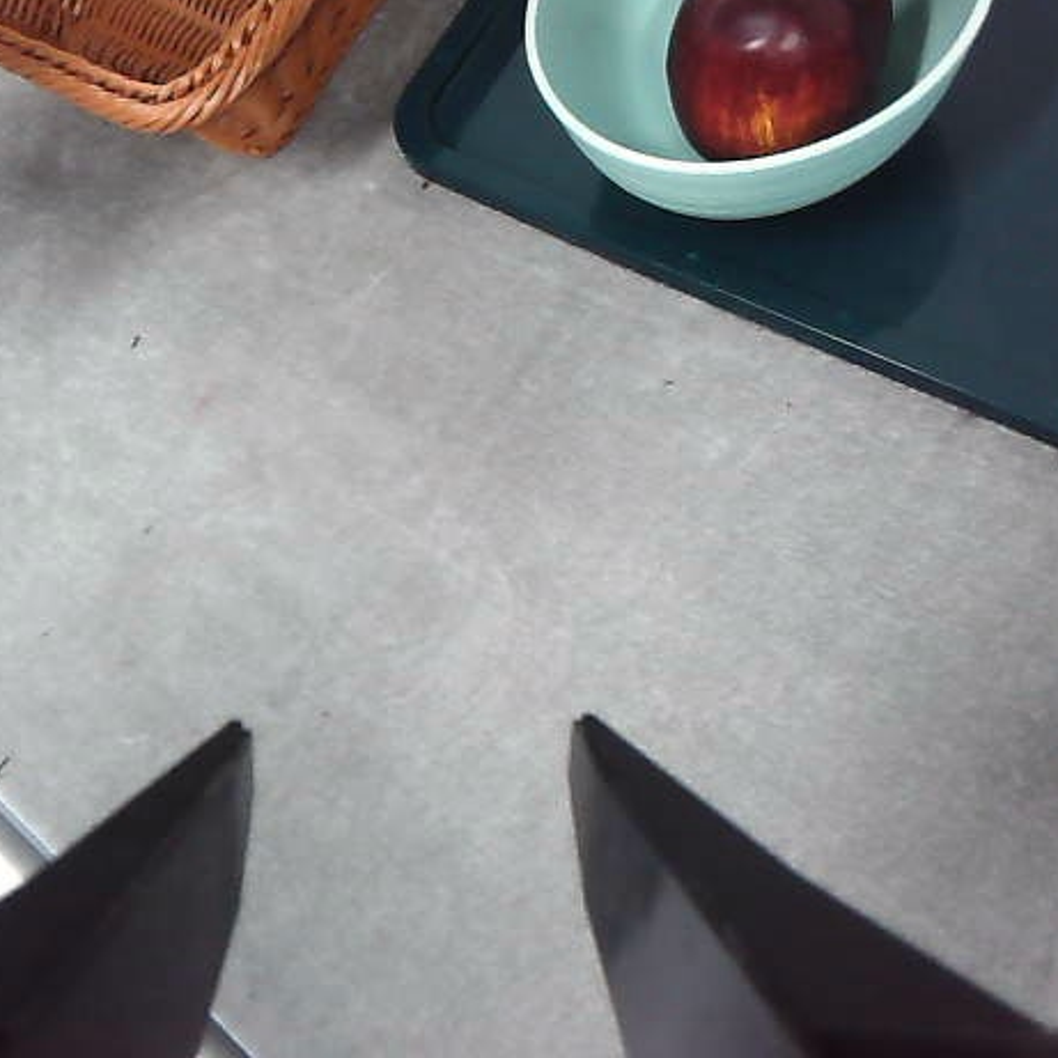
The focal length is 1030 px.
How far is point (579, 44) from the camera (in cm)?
31.4
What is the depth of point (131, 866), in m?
0.088
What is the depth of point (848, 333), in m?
0.290
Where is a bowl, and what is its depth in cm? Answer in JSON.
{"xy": [618, 72], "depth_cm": 32.5}
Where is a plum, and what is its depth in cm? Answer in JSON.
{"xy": [776, 49], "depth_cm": 27.1}
